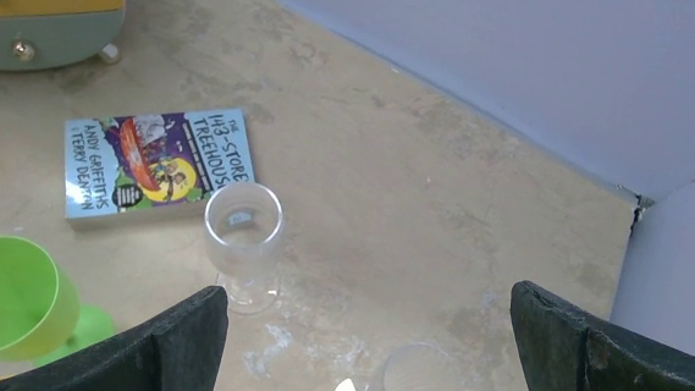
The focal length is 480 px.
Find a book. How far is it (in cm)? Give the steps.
Location: (133, 163)
Edge pixels: (65, 170), (251, 157)
Size in the image = √((251 − 65)² + (170 − 157)²) = 186 px
Actual size ≈ 19.9 cm
Distance from the camera = focal length × actual size / size in the image = 480 × 19.9 / 186 = 51.4 cm
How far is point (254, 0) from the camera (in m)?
0.705
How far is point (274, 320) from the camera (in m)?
0.522
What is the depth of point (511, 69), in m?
0.658
